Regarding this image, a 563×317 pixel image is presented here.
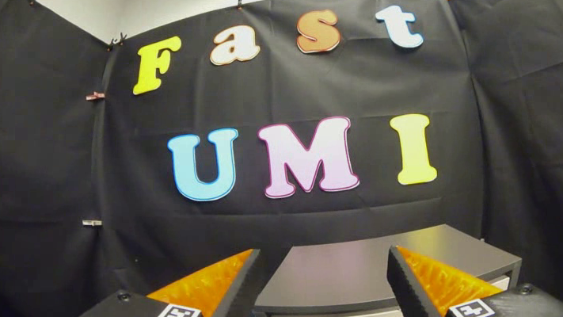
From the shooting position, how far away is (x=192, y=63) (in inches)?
43.85

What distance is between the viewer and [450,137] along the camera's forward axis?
0.84 meters

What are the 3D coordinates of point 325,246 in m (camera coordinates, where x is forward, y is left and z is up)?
(0.556, -0.094, -0.231)

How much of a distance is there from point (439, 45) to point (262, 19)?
0.84 meters

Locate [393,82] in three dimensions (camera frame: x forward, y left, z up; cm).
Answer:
(92.1, -43.6, 34.6)

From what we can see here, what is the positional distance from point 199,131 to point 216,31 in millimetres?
592

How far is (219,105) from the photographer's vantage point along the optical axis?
1.05 m

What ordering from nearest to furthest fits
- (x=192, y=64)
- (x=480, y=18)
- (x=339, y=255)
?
1. (x=339, y=255)
2. (x=480, y=18)
3. (x=192, y=64)

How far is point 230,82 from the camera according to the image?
1.06 metres

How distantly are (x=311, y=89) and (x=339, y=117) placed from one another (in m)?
0.17

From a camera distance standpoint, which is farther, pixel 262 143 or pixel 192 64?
pixel 192 64

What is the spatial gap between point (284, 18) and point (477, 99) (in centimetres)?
96.4

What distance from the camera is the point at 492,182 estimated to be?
0.75 meters

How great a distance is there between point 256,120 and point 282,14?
2.016ft

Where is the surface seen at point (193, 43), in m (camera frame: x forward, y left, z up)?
(1.138, 0.469, 0.647)

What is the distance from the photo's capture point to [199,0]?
1215 mm

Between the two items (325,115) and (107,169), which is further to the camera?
(107,169)

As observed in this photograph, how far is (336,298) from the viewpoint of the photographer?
30.0 cm

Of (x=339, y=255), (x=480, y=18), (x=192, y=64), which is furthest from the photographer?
(x=192, y=64)

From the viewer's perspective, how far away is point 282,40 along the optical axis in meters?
1.04

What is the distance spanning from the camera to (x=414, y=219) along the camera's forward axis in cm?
84.0

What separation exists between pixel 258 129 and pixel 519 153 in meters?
1.00

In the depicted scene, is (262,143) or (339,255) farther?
(262,143)
